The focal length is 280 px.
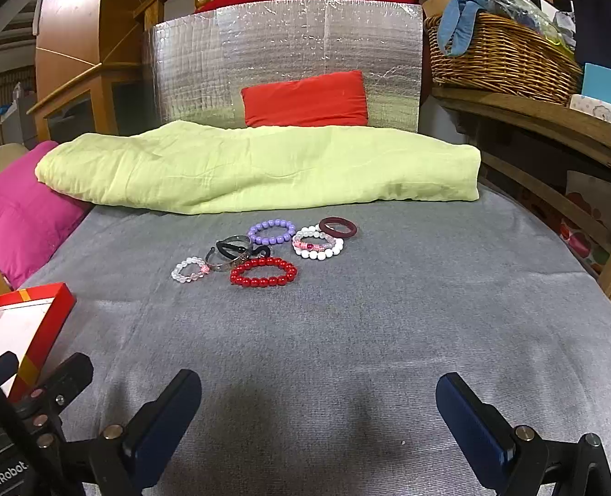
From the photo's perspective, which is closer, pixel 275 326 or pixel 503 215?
pixel 275 326

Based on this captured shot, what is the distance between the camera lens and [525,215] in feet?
1.384

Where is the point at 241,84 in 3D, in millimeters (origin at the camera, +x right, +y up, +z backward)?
(-232, 598, -879)

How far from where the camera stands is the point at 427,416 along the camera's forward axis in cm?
15.2

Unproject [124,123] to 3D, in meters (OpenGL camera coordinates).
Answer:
(-0.656, 0.482, -0.810)

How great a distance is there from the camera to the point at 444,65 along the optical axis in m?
0.593

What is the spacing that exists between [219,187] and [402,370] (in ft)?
1.259

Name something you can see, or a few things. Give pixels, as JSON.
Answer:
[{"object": "dark red ring", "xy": [337, 228]}, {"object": "white floor", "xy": [20, 321]}, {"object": "red bead bracelet", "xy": [263, 272]}, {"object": "black clip", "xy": [231, 252]}, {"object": "wicker basket", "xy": [495, 58]}]

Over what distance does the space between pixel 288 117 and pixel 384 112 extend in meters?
0.332

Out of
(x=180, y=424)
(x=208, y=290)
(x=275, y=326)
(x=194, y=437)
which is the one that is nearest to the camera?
(x=180, y=424)

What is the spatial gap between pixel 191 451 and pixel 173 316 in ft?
0.470

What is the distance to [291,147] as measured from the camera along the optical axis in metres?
0.479

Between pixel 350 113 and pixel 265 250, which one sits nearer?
pixel 265 250

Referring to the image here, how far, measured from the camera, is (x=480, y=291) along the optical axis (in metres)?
0.261

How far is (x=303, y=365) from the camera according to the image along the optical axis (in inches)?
7.82

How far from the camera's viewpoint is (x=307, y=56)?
0.819 m

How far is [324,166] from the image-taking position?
0.471m

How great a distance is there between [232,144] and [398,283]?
1.233 ft
